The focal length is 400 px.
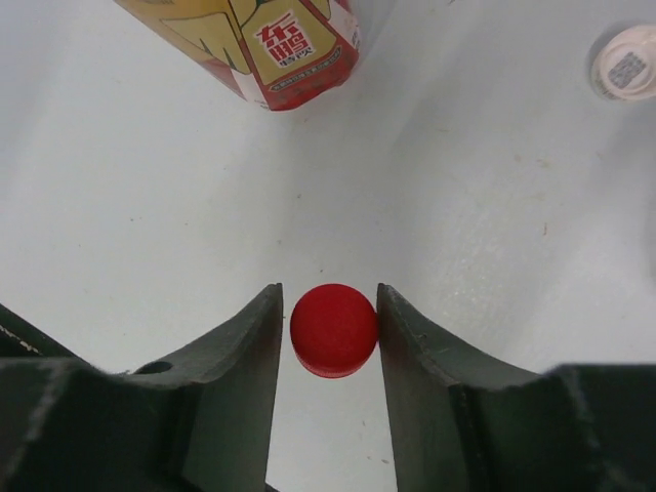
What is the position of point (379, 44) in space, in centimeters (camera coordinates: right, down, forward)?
(2.4, -10.3, 20.1)

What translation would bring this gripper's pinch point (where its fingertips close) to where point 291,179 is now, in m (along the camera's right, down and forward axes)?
(-0.021, -0.054, 0.069)

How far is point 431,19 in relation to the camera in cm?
19.5

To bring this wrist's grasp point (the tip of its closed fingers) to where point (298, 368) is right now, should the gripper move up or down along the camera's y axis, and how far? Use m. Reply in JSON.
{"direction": "down", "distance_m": 0.053}

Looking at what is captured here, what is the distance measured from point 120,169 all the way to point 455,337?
0.222 m

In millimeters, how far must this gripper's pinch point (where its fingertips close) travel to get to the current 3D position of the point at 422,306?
81

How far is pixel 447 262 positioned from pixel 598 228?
7.3cm

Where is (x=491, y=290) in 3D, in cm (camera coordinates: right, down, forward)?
(8.2, 2.2, 20.5)

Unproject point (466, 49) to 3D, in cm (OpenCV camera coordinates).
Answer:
(6.5, -9.7, 19.4)

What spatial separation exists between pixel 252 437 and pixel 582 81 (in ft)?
0.673

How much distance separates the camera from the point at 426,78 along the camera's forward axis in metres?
0.199

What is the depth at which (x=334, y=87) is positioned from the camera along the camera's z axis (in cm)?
20.7

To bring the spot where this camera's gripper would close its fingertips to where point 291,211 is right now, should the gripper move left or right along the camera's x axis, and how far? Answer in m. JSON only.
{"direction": "left", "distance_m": 0.021}

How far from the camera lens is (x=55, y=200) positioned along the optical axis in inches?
9.83

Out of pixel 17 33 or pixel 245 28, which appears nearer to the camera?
pixel 245 28

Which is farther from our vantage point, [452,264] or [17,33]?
[17,33]

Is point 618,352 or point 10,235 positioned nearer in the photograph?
point 618,352

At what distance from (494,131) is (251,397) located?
0.560 ft

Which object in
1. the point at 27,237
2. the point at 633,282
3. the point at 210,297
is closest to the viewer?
the point at 633,282

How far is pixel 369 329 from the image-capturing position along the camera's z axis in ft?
0.436

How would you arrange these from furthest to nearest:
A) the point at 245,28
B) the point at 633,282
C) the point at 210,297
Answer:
1. the point at 210,297
2. the point at 633,282
3. the point at 245,28

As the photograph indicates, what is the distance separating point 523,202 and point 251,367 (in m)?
0.163

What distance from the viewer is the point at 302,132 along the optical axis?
214 millimetres

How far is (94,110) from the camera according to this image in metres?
0.237

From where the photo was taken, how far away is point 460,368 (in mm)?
74

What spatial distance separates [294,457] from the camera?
240 millimetres

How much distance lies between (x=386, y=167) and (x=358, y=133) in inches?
0.91
